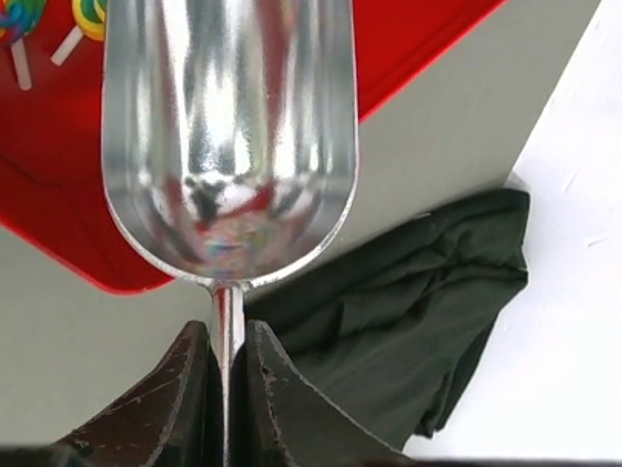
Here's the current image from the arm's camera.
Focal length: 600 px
Find which of pixel x=0, y=424 and pixel x=287, y=9 lies farther from the camera. Tell me briefly.
Out of pixel x=0, y=424 and pixel x=287, y=9, the one further from the camera is pixel x=0, y=424.

Distance between pixel x=364, y=209 and pixel x=287, y=9 please
[millimeters] Tell me briefly.
Going straight from pixel x=364, y=209 to pixel x=287, y=9 covers 206 mm.

Is pixel x=367, y=39 more in the foreground than pixel x=536, y=200? Write 1 for yes and 0 for no.
1

